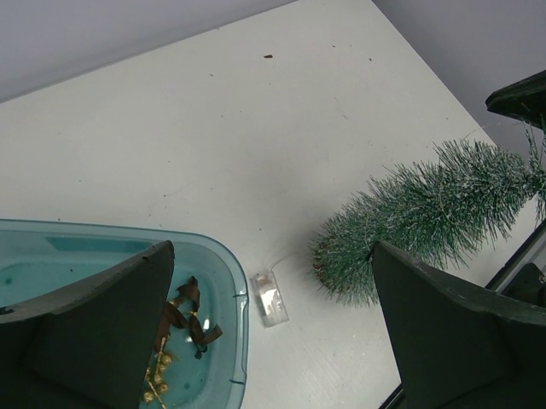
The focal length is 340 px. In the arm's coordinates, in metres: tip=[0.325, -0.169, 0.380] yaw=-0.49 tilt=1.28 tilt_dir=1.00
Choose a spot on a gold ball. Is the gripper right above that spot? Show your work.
Gold ball: at (148, 396)
Going straight down, the gripper lands at: (205, 312)
Gap right in the image ≈ -0.062 m
Gap up in the image ≈ -0.105 m
Image right, in the arm's axes = (cos(yaw), sin(yaw)) = (cos(-0.49), sin(-0.49)) = (0.882, -0.471)
Image up, in the arm's axes = (-sin(yaw), cos(yaw)) = (0.471, 0.882)
Move = gap right · image right + gap up · image up = -0.062 · (0.882, -0.471) + (-0.105) · (0.471, 0.882) = (-0.104, -0.063) m
New position = tip + move = (0.325, -0.169) + (-0.104, -0.063) = (0.221, -0.232) m
Distance to move = √((-0.104)² + (-0.063)²) = 0.122 m
Lined up (within 0.02 m)? 0.122 ≥ 0.02, so no
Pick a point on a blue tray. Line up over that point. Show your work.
Blue tray: at (44, 256)
Going straight down, the gripper lands at: (205, 312)
Gap right in the image ≈ -0.219 m
Gap up in the image ≈ 0.066 m
Image right, in the arm's axes = (cos(yaw), sin(yaw)) = (cos(-0.49), sin(-0.49)) = (0.882, -0.471)
Image up, in the arm's axes = (-sin(yaw), cos(yaw)) = (0.471, 0.882)
Move = gap right · image right + gap up · image up = -0.219 · (0.882, -0.471) + 0.066 · (0.471, 0.882) = (-0.162, 0.161) m
New position = tip + move = (0.325, -0.169) + (-0.162, 0.161) = (0.163, -0.008) m
Distance to move = √((-0.162)² + 0.161²) = 0.228 m
Lined up already (within 0.02 m)? 0.228 ≥ 0.02, so no
